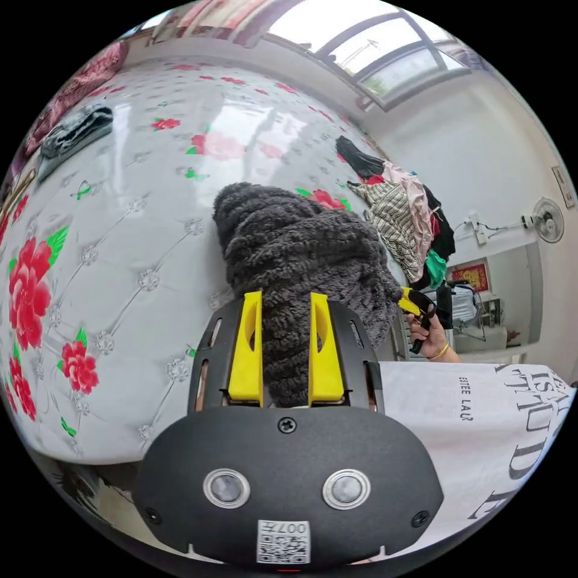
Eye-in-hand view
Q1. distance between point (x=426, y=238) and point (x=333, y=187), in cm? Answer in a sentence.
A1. That's roughly 53.4 cm.

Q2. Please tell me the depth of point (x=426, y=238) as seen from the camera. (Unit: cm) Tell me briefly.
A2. Roughly 63.4 cm from the viewpoint.

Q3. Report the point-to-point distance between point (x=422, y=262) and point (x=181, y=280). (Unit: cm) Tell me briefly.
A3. About 96.3 cm apart.

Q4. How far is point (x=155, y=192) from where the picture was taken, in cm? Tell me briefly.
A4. Looks like 21.8 cm.

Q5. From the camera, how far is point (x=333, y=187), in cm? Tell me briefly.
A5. Roughly 50.8 cm.

